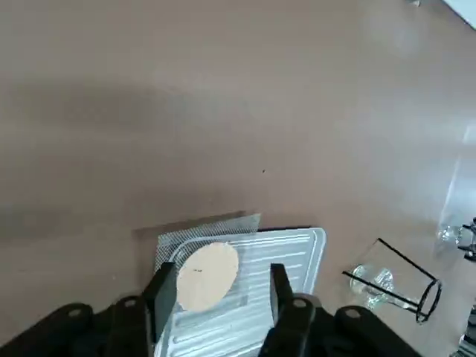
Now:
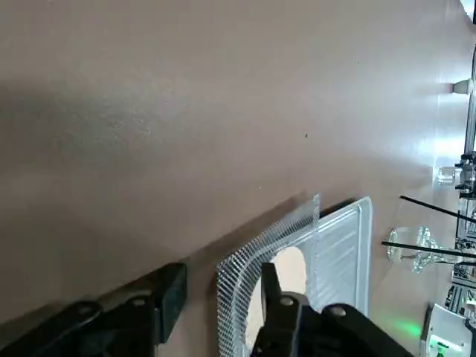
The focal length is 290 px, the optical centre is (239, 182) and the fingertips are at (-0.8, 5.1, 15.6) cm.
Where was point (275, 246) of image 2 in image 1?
[209, 239]
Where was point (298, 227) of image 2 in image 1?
[235, 232]
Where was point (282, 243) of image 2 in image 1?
[216, 239]
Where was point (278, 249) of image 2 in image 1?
[211, 241]
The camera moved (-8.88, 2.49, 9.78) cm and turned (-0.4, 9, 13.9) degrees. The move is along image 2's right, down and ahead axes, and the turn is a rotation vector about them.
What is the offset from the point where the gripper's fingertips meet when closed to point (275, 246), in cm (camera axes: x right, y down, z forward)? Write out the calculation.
Same point in image 1: (209, 239)
Lens distortion: small
With the camera's turn undone = (209, 239) rotated by (0.4, -9, -13.9) degrees = (177, 250)
Shift in x = 177 - 275 = -98 px
Pixels from centre = 177 - 239 = -62 px
Depth = (focal length * move right - pixels from centre * move ahead) / shift = (290 * (-8.88) - (-62) * 9.78) / (-98) = (-2575.2 - (-606.36)) / (-98) = -1968.84 / (-98) = 20.1 cm
Right of the camera = (x - centre x) * depth / focal length = (275 - 239) * 20.1 / 290 = 2.5 cm
Down from the camera = (y - centre y) * depth / focal length = (246 - 182) * 20.1 / 290 = 4.4 cm
From the fingertips = (right, down, depth) - fingertips = (2.5, 4.4, 20.1) - (-0.8, 5.1, 15.6) = (3.3, -0.7, 4.5) cm
Is that point where the fingertips would close? no
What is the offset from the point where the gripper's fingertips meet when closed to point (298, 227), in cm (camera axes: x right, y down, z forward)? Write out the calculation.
Same point in image 1: (235, 232)
Lens distortion: small
With the camera's turn undone = (235, 232) rotated by (0.4, -9, -13.9) degrees = (202, 236)
Shift in x = 202 - 298 = -96 px
Pixels from centre = 202 - 239 = -37 px
Depth = (focal length * move right - pixels from centre * move ahead) / shift = (290 * (-8.88) - (-37) * 9.78) / (-96) = (-2575.2 - (-361.86)) / (-96) = -2213.34 / (-96) = 23.1 cm
Right of the camera = (x - centre x) * depth / focal length = (298 - 239) * 23.1 / 290 = 4.7 cm
Down from the camera = (y - centre y) * depth / focal length = (227 - 182) * 23.1 / 290 = 3.6 cm
From the fingertips = (right, down, depth) - fingertips = (4.7, 3.6, 23.1) - (-0.8, 5.1, 15.6) = (5.5, -1.5, 7.5) cm
Is that point where the fingertips would close? no
